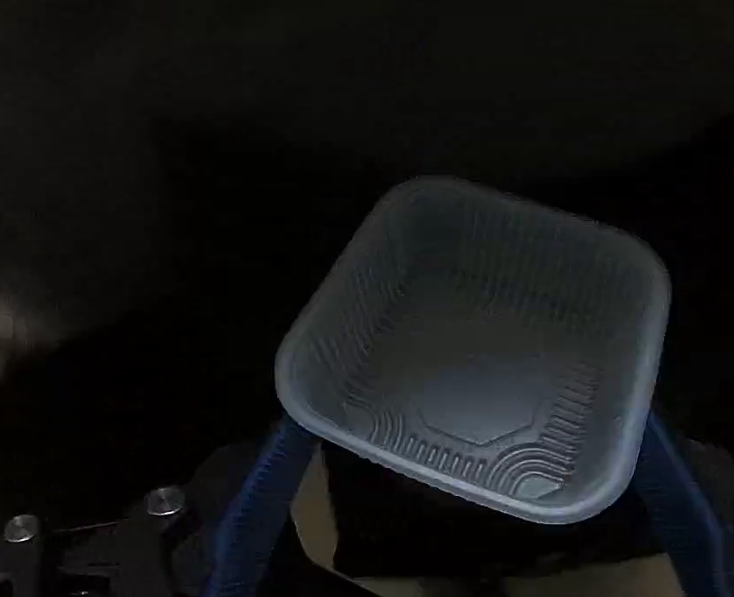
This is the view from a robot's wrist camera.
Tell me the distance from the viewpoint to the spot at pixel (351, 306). 11.0 centimetres.
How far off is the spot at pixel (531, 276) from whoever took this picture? 11.3 centimetres.
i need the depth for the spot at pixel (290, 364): 9.9 centimetres.
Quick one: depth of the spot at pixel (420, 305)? 12.1 centimetres.
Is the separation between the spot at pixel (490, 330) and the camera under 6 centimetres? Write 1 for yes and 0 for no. 0
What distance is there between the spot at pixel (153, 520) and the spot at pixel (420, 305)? 7.3 centimetres.
